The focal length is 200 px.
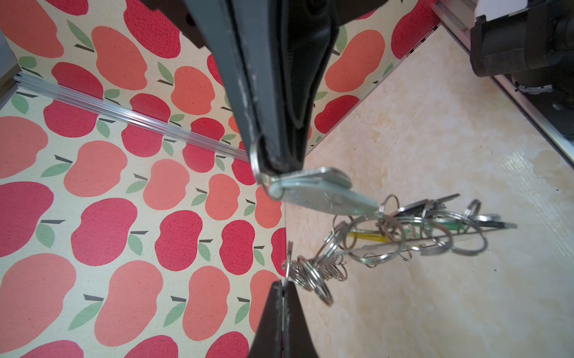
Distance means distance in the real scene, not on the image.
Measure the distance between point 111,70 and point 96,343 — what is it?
69.7 cm

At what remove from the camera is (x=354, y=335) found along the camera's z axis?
18.82 inches

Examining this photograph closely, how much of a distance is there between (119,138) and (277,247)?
2.277 ft

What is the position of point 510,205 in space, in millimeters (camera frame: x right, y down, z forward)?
(332, 36, 311)

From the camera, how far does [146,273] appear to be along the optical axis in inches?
23.23

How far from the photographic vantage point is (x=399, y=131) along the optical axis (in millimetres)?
500

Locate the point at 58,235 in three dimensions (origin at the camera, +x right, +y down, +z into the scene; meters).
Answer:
(-0.615, 0.142, 0.531)

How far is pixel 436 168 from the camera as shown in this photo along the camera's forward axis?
16.12 inches

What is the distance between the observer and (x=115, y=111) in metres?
0.701

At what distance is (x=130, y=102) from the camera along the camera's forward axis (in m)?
0.698

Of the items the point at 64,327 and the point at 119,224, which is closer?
the point at 64,327

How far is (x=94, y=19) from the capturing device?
0.491 metres

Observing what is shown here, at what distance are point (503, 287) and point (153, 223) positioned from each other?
2.698 feet

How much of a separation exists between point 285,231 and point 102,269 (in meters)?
0.603

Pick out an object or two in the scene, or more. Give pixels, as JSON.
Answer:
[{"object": "keys", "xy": [323, 195]}]

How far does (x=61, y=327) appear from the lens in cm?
46.9

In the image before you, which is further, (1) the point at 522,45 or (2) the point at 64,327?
(2) the point at 64,327
